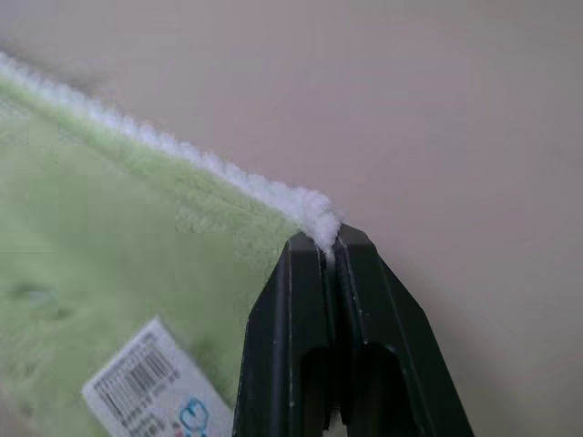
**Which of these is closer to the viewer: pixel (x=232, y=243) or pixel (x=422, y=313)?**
pixel (x=422, y=313)

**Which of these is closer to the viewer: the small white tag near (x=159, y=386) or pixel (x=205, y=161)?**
the small white tag near (x=159, y=386)

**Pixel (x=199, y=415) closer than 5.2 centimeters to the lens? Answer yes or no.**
no

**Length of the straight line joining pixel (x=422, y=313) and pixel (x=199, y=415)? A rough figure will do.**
6 centimeters

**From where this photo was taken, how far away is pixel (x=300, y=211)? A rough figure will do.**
10 centimeters

